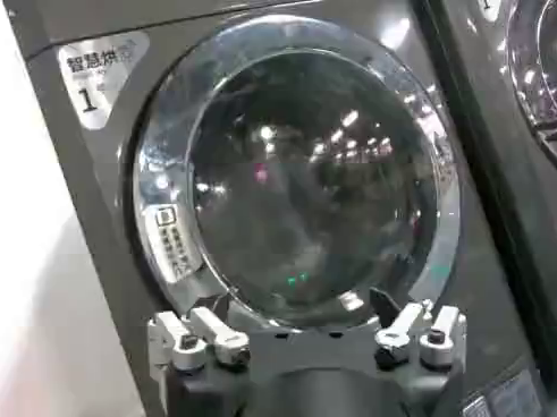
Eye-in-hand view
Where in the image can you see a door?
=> 297,181
